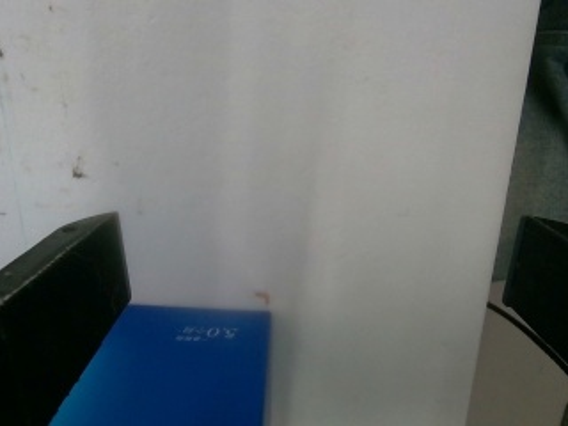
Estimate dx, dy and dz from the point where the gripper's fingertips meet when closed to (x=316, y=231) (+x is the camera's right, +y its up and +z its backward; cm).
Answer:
(1.2, -0.4, -12.5)

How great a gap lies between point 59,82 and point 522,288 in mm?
239

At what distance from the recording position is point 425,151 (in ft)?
0.737

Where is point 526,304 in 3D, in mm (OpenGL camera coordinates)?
(56, -21, -89)

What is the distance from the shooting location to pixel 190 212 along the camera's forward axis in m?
0.235

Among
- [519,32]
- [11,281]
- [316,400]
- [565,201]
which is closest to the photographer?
[11,281]

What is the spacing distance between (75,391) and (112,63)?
0.170m

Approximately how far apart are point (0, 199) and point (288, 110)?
0.185 meters

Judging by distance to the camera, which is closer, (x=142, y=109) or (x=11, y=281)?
(x=11, y=281)

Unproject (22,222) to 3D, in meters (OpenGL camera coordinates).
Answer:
(-0.164, -0.006, -0.237)

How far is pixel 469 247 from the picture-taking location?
0.241m

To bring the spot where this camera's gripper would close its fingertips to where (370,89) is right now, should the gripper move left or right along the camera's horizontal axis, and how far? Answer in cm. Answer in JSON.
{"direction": "right", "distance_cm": 4.0}

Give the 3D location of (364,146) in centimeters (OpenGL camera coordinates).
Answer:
(4.7, 3.9, -22.4)

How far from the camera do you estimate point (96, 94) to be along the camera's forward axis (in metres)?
0.216

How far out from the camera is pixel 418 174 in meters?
0.228

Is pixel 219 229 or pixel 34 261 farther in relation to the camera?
pixel 219 229

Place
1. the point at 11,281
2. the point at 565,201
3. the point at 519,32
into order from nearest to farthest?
the point at 11,281, the point at 519,32, the point at 565,201

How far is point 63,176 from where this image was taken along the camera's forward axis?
229 millimetres

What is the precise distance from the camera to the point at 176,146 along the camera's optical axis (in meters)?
0.224

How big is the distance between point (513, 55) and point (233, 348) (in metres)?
0.221

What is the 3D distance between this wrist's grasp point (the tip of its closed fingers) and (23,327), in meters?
0.073

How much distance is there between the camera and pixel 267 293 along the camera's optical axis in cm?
25.0

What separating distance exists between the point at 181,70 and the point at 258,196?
0.272 feet

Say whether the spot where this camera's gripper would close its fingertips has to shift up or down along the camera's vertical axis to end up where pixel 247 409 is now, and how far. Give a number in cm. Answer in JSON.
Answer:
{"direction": "down", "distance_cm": 8.0}

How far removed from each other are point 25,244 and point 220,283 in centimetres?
12.6

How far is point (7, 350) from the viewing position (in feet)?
0.196

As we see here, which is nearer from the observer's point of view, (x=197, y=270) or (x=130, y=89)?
(x=130, y=89)
